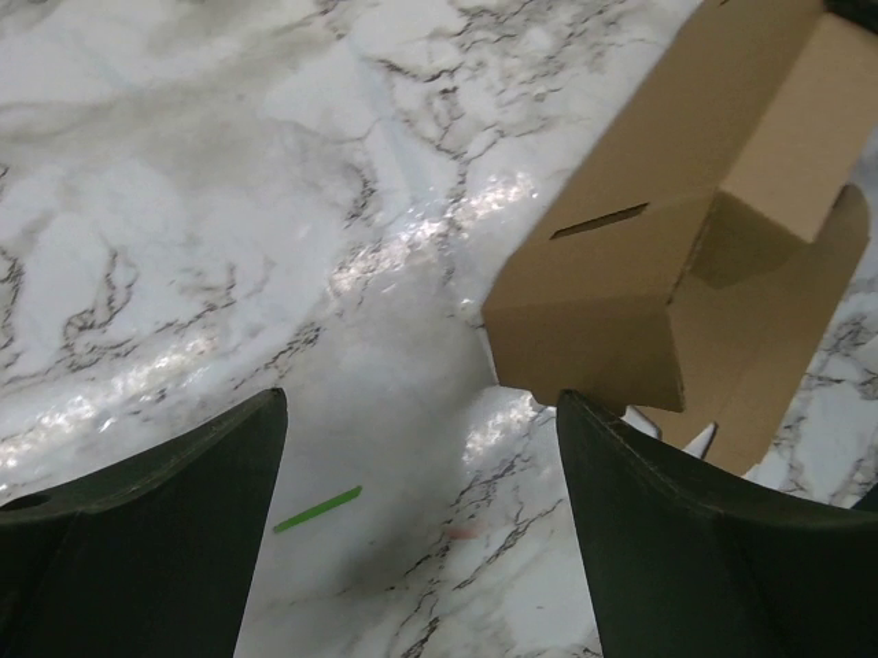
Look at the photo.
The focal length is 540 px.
Question: Toward the small green strip in the image: is the cardboard at [653, 263] moved up or down?
Answer: down

Question: are your jaws left of the cardboard at [653, 263]? (yes/no)
Answer: yes

Question: Relative to the cardboard at [653, 263], is the small green strip on the left or the right in the image?
Answer: left

Question: camera-relative depth of the cardboard at [653, 263] versus the small green strip: closer or farther?
Answer: closer

